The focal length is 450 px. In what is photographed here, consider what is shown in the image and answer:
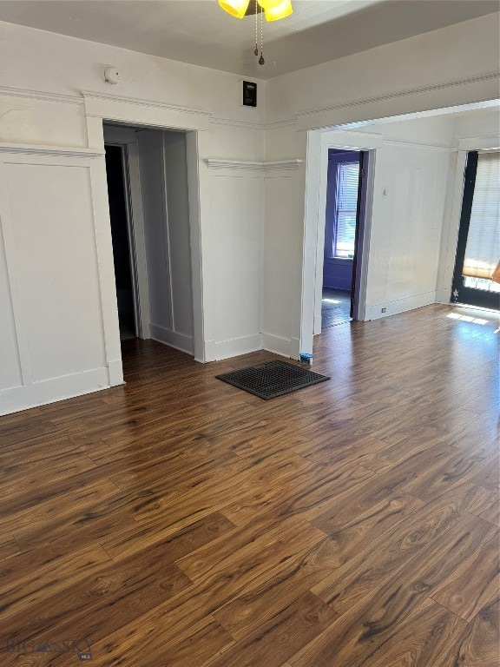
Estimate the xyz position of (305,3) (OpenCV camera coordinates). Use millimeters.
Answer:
(327, -1931, 2639)

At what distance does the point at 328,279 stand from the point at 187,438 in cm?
587

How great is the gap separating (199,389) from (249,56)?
276 centimetres

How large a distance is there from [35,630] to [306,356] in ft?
10.7

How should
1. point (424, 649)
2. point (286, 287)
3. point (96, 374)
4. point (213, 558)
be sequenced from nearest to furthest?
point (424, 649), point (213, 558), point (96, 374), point (286, 287)

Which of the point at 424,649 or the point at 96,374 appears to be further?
the point at 96,374

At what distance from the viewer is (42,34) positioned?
10.3 ft

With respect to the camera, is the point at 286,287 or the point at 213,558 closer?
the point at 213,558

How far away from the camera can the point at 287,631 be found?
1.71 meters

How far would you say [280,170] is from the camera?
438 centimetres

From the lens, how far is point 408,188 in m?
6.23

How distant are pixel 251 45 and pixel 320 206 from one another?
2.06 m

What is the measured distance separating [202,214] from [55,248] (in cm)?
137

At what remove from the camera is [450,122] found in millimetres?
6520

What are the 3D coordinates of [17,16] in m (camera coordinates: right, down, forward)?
(-1.48, -2.02, 2.88)

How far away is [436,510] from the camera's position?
2.37m

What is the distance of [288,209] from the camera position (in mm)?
4391

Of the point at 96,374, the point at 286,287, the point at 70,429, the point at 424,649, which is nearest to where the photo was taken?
the point at 424,649

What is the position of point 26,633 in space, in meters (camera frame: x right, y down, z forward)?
(-0.84, 1.13, 1.70)

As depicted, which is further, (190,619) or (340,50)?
(340,50)

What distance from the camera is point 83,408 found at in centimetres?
355

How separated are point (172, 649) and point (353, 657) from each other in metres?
0.65

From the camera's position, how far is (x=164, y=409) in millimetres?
3545
